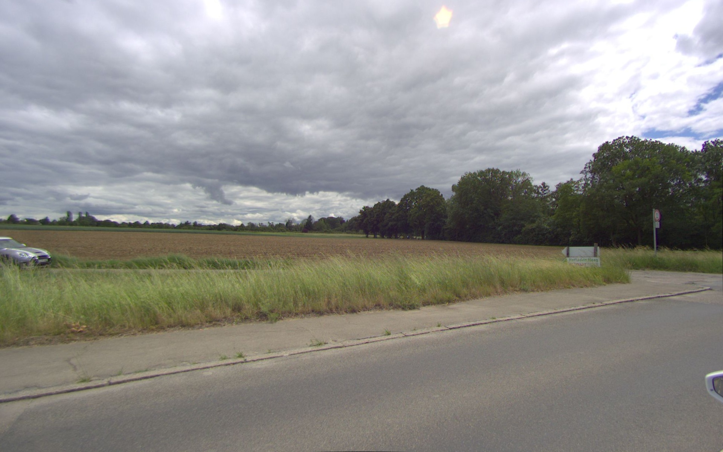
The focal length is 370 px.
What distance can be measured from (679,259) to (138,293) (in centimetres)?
2340

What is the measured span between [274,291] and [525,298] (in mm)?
5673

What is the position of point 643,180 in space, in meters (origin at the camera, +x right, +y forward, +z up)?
(56.13, 74.43, 9.39)

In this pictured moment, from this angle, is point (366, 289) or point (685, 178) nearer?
point (366, 289)

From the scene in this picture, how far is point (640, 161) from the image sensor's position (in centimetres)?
7723

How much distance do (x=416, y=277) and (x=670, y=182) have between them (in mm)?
89633

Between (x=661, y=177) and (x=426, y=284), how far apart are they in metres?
87.2

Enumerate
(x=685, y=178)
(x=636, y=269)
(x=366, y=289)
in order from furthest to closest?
(x=685, y=178), (x=636, y=269), (x=366, y=289)

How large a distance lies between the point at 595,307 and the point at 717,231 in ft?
297

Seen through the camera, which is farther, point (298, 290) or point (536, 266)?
point (536, 266)

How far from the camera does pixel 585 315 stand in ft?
23.1

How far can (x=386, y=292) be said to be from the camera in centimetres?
806

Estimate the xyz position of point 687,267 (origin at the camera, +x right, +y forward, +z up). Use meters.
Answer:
(16.11, 18.52, -1.86)

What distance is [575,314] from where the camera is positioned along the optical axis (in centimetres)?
714

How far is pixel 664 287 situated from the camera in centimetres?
1074

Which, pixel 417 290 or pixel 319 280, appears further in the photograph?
pixel 417 290

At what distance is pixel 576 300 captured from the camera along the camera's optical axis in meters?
8.57

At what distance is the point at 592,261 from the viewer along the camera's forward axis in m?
13.3

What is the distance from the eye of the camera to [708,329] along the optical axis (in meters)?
6.03

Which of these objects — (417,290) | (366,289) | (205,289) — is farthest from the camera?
(417,290)

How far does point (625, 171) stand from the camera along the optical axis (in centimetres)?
7774

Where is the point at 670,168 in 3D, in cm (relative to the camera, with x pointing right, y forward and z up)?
(6113, 7401, 1156)

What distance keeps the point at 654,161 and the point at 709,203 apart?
1586cm
